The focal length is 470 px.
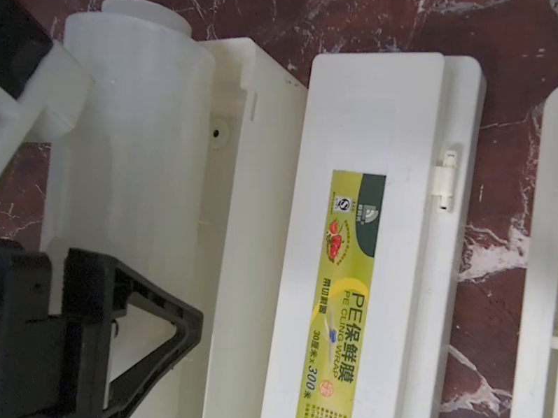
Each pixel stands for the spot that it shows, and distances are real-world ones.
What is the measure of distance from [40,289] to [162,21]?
130 millimetres

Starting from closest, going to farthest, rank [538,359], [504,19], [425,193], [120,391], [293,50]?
[538,359]
[120,391]
[425,193]
[504,19]
[293,50]

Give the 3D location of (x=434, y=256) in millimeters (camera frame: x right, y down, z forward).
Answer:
(77, 22, 220)

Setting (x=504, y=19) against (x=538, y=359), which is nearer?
(x=538, y=359)

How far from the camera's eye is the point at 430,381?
21.8 centimetres

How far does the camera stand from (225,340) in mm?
247

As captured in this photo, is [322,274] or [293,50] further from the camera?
[293,50]

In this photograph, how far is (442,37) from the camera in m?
0.260

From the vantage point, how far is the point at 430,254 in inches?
8.68

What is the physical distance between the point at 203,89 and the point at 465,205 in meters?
0.140

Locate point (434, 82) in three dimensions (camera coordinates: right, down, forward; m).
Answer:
(0.077, -0.058, 0.225)

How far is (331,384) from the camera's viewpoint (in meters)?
0.233

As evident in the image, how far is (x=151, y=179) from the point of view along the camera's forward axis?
0.737 feet

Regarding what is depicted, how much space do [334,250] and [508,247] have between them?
9.0cm

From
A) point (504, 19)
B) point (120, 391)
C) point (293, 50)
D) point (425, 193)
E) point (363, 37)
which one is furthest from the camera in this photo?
point (293, 50)

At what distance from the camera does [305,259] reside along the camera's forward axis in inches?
9.82

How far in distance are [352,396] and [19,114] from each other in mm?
175

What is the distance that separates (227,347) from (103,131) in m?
0.111

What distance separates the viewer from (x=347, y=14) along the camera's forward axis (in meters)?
0.295

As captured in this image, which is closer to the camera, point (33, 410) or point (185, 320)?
point (33, 410)

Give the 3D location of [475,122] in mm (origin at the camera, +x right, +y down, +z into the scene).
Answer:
(100, -41, 229)

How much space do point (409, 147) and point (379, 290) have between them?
2.66 inches

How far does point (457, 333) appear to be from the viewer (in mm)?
233
